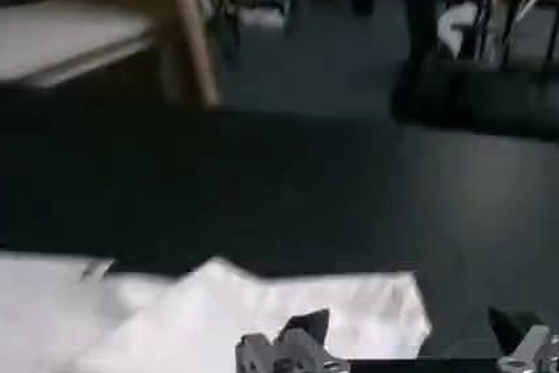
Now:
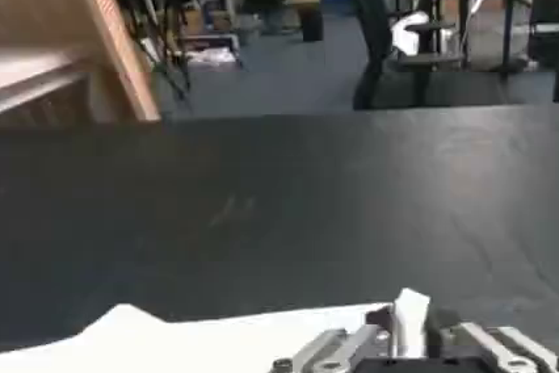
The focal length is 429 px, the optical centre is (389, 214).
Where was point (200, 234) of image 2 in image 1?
[266, 212]
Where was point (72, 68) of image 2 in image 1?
[148, 37]
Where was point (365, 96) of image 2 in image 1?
[404, 89]
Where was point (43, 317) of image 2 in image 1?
[167, 253]
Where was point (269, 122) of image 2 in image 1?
[320, 124]
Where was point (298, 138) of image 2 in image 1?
[341, 143]
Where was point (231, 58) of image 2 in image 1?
[281, 22]
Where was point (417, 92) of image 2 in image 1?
[452, 92]
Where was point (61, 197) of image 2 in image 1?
[164, 166]
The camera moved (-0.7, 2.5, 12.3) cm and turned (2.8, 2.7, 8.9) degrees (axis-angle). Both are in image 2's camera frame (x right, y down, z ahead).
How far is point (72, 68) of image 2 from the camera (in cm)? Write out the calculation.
In image 1: (148, 37)
Lens distortion: too large to triangulate
Depth ≈ 96.9 cm
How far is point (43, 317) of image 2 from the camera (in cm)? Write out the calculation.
In image 1: (167, 253)
Lens distortion: too large to triangulate
Depth ≈ 24.3 cm
